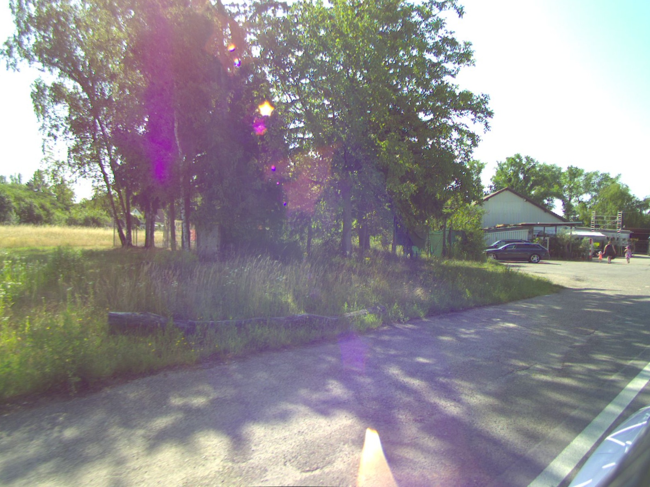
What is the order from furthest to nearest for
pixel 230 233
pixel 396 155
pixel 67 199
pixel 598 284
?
pixel 67 199 → pixel 598 284 → pixel 230 233 → pixel 396 155

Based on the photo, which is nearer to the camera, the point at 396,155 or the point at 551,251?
the point at 396,155

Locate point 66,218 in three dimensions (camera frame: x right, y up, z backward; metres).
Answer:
(-48.07, 4.55, -71.61)

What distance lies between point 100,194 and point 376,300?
69.2ft

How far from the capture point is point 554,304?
10.3 m

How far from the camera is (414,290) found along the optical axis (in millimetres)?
10171

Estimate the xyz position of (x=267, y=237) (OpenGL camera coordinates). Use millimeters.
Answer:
(-2325, 226, -16052)

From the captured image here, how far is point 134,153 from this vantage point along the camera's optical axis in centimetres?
1285

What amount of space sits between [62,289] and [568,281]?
17433 millimetres

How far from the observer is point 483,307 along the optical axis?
378 inches

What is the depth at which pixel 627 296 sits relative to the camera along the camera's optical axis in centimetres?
1224

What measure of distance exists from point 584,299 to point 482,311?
426cm

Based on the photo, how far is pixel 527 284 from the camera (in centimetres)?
1369

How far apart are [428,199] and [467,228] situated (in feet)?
37.3

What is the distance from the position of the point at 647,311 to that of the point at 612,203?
2937 inches

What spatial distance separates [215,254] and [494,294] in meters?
9.22

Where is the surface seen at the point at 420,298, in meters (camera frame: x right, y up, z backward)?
(2.15, -1.20, -9.37)

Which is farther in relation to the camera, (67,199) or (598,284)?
(67,199)

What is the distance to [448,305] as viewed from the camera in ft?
29.4

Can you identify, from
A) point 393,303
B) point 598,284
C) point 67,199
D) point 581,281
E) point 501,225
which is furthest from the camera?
point 501,225

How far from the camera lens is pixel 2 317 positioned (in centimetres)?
507

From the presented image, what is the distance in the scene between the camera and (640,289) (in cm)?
1424

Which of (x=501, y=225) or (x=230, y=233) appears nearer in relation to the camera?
(x=230, y=233)
